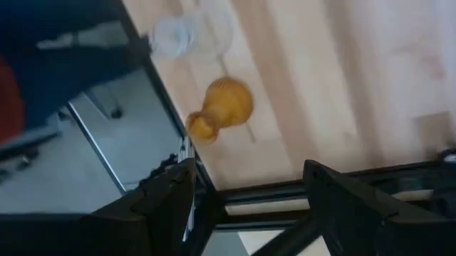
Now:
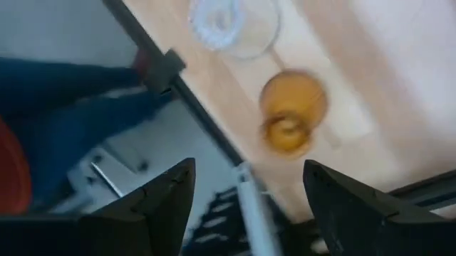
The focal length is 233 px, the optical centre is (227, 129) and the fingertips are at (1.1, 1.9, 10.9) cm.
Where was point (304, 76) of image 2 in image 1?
[238, 85]
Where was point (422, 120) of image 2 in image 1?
[310, 137]
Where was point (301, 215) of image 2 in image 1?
[220, 185]
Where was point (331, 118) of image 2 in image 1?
[252, 120]
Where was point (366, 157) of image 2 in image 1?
[271, 155]
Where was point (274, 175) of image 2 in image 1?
[204, 150]
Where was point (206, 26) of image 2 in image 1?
[163, 39]
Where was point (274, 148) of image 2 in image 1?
[195, 133]
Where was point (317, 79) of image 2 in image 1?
[248, 88]
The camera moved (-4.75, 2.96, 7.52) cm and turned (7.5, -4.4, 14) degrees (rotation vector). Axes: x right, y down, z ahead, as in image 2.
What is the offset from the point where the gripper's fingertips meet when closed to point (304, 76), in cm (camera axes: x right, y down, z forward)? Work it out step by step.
In image 1: (238, 85)
Lens distortion: small
Without the rotation = (238, 85) rotated by (-7.5, 4.4, -14) degrees = (248, 112)
Shift in x = 248 - 304 = -56 px
Pixels from centre = 248 - 227 = 21 px
Depth = (focal length · move right - pixels from centre · move ahead) / shift = (233 · (-4.75) - 21 · 7.52) / (-56) = (-1106.75 - 157.92) / (-56) = -1264.67 / (-56) = 22.6 cm
Right of the camera = (x - centre x) · depth / focal length = (304 - 227) · 22.6 / 233 = 7.5 cm
Down from the camera = (y - centre y) · depth / focal length = (76 - 129) · 22.6 / 233 = -5.1 cm
From the fingertips = (right, down, depth) - fingertips = (7.5, -5.1, 22.6) - (1.1, 1.9, 10.9) = (6.4, -7.0, 11.7) cm
Between the fingers? no
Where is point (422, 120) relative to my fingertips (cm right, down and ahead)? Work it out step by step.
In image 1: (310, 137)
Lens distortion: small
Without the rotation = (310, 137) rotated by (-7.5, 4.4, -14) degrees = (335, 145)
Shift in x = 335 - 422 = -87 px
Pixels from centre = 335 - 227 = 108 px
Depth = (focal length · move right - pixels from centre · move ahead) / shift = (233 · (-4.75) - 108 · 7.52) / (-87) = (-1106.75 - 812.16) / (-87) = -1918.91 / (-87) = 22.1 cm
Right of the camera ≈ 18.7 cm
Down from the camera ≈ -0.9 cm
From the fingertips = (right, down, depth) - fingertips = (18.7, -0.9, 22.1) - (1.1, 1.9, 10.9) = (17.6, -2.8, 11.2) cm
Between the fingers? no
